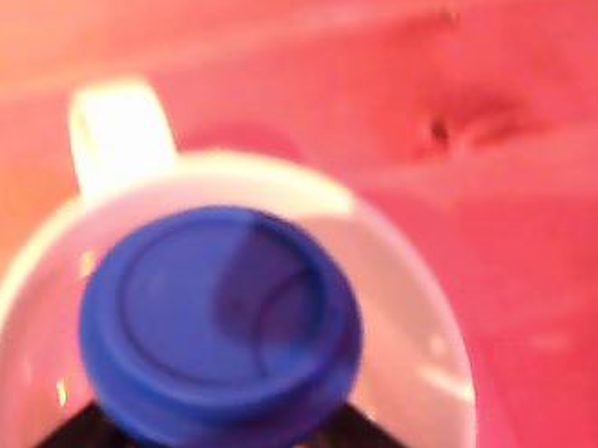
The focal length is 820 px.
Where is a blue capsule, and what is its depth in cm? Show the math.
Position in the image: (219, 326)
Edges: (116, 244), (308, 435)
Span in the image = √((308 - 116)² + (435 - 244)²) = 271 px
True span ≈ 3.3 cm
Distance = focal length × true span / span in the image = 820 × 3.3 / 271 = 10.0 cm
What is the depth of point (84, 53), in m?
0.24
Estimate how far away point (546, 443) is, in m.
0.22
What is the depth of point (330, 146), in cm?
23.9
